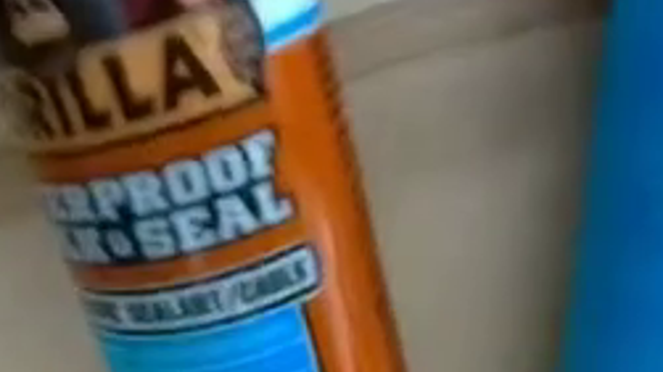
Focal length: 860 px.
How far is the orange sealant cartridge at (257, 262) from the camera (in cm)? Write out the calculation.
Actual size ≈ 4.6 cm
Edges: (84, 306), (371, 234)
Size in the image = √((371 - 84)² + (306 - 234)²) = 296 px
Depth = focal length × actual size / size in the image = 860 × 4.6 / 296 = 13.4 cm
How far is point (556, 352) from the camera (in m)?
0.19
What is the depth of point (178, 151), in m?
0.12
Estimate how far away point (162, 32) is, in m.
0.11
